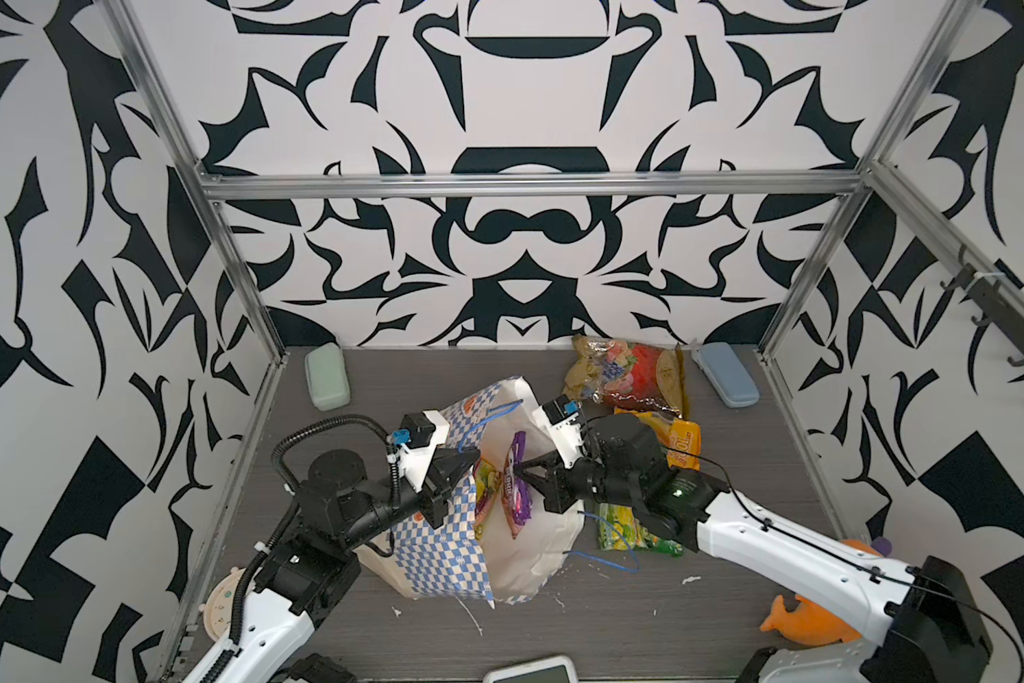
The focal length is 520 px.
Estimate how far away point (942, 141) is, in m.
0.80
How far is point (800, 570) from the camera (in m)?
0.49
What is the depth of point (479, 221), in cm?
103.7
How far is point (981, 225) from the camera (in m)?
0.72
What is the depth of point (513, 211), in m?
1.02
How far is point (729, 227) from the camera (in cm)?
103.6
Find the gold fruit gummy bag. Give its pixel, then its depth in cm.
(600, 370), 114.2 cm
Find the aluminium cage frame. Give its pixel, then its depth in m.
(856, 183), 0.938 m
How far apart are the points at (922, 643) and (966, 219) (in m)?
0.67
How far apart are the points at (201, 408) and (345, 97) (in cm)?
62.0
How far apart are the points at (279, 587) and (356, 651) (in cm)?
37.7
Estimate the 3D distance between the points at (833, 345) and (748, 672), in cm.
68.3
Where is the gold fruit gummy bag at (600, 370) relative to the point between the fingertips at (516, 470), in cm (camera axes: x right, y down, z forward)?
19.5, -16.9, 37.7
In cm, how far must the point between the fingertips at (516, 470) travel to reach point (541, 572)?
15.2
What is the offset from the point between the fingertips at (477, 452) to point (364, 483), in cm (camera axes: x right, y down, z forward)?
-10.6, 1.6, -16.2
